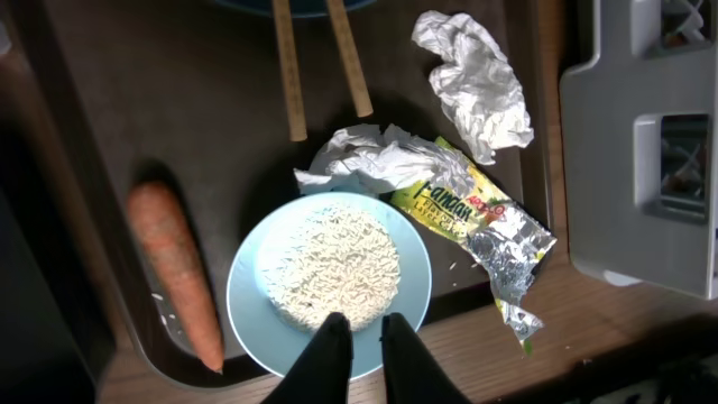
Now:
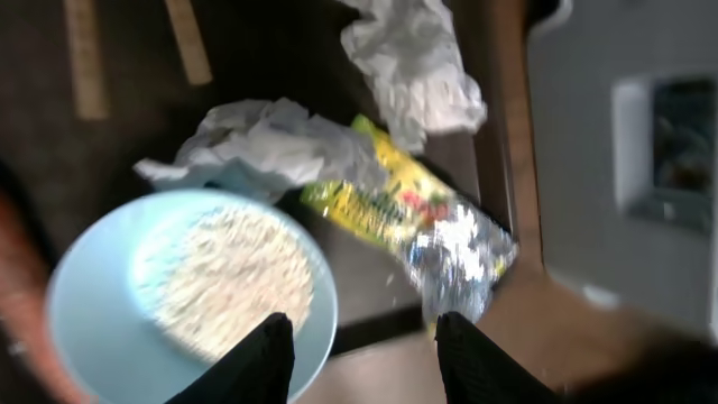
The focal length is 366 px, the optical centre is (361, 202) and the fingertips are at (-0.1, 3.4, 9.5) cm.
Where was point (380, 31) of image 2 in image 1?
[461, 74]
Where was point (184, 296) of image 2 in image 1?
[298, 279]
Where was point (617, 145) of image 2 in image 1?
[634, 162]
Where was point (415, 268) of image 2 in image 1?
[477, 257]
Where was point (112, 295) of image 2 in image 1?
[244, 277]
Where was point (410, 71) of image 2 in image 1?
[487, 106]
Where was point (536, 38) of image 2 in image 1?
[568, 79]
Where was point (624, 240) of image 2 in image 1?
[639, 233]
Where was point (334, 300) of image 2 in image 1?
[428, 277]
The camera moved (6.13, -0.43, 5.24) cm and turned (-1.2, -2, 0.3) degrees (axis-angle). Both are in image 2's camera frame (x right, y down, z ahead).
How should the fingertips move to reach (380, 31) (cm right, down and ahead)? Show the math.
Same point in image 1: (461, 74)
Lens distortion: small
With the camera's turn undone = (461, 74) rotated by (1.2, 2, -0.3) degrees = (475, 63)
Shift in x = 475 - 380 = 95 px
Pixels from centre = 475 - 361 = 114 px
Depth = (focal length * move right - pixels from centre * move ahead) / shift = (366 * 6.13 - 114 * 5.24) / 95 = (2243.58 - 597.36) / 95 = 1646.22 / 95 = 17.3 cm
Right of the camera = (x - centre x) * depth / focal length = (380 - 361) * 17.3 / 366 = 0.9 cm
Down from the camera = (y - centre y) * depth / focal length = (31 - 202) * 17.3 / 366 = -8.1 cm
Offset = (right, down, depth) - fingertips = (0.9, -8.1, 17.3) - (-0.1, 3.4, 9.5) = (1.0, -11.5, 7.8) cm
Between the fingers? no
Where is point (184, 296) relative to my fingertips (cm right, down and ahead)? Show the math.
Same point in image 1: (298, 279)
Lens distortion: small
With the camera's turn undone = (298, 279) rotated by (1.2, 2, -0.3) degrees = (312, 271)
Shift in x = 312 - 184 = 128 px
Pixels from centre = 312 - 361 = -49 px
Depth = (focal length * move right - pixels from centre * move ahead) / shift = (366 * 6.13 - (-49) * 5.24) / 128 = (2243.58 - (-256.76)) / 128 = 2500.34 / 128 = 19.5 cm
Right of the camera = (x - centre x) * depth / focal length = (184 - 361) * 19.5 / 366 = -9.4 cm
Down from the camera = (y - centre y) * depth / focal length = (296 - 202) * 19.5 / 366 = 5.0 cm
Offset = (right, down, depth) - fingertips = (-9.4, 5.0, 19.5) - (-0.1, 3.4, 9.5) = (-9.3, 1.6, 10.0) cm
Between the fingers? no
